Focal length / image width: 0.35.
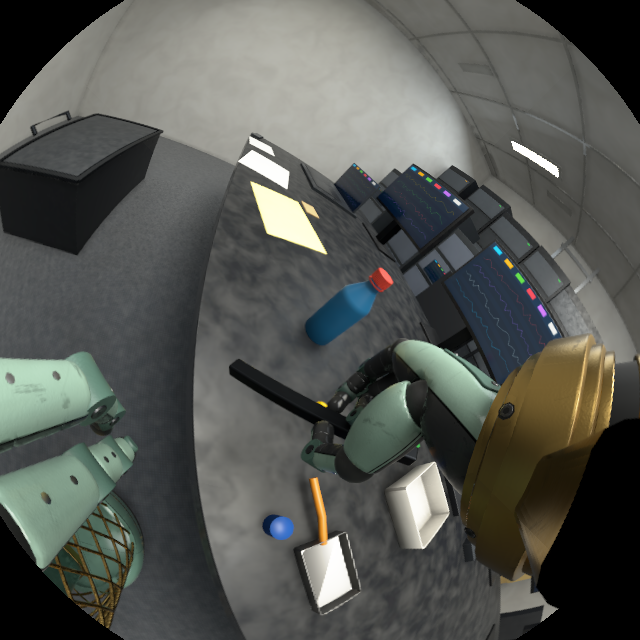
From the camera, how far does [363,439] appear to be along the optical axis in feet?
0.239

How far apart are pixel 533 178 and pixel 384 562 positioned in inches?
161.36

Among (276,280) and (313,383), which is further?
(276,280)

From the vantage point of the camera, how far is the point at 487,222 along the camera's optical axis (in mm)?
2224

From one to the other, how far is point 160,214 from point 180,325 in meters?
0.917

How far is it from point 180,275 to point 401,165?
3449 mm

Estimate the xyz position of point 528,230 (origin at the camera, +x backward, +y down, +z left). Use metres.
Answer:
(-2.347, -1.456, -3.391)

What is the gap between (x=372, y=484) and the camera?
280 millimetres

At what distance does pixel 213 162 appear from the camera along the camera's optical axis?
2.102 metres

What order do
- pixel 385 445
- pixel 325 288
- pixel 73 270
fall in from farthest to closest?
1. pixel 73 270
2. pixel 325 288
3. pixel 385 445

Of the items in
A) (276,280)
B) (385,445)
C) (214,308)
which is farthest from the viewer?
(276,280)

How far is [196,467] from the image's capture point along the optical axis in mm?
164

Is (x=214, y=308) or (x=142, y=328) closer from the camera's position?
(x=214, y=308)

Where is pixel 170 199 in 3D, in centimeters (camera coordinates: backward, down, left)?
(-132.3, -94.5, 117.3)

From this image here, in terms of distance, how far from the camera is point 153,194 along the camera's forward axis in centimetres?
122.1

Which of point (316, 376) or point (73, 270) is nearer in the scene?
point (316, 376)

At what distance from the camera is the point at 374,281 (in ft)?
1.003

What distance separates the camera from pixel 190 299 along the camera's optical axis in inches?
42.10

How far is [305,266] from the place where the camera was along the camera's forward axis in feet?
1.663

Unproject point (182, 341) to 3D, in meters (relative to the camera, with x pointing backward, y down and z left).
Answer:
(-0.924, 0.101, 0.646)

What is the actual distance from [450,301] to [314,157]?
2.648 m

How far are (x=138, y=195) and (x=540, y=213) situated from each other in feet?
16.967

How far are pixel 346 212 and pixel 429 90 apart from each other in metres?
3.031
